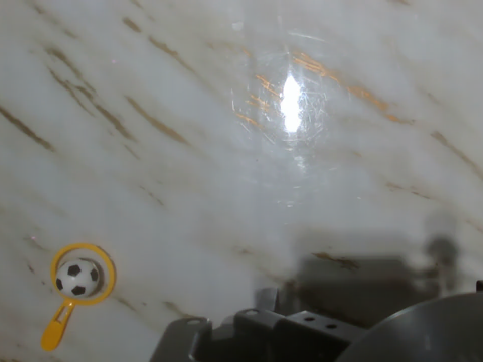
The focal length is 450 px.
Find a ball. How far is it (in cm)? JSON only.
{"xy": [77, 276], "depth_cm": 40.0}
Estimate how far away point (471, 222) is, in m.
0.430
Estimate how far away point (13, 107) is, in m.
0.427
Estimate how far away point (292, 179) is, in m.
0.428
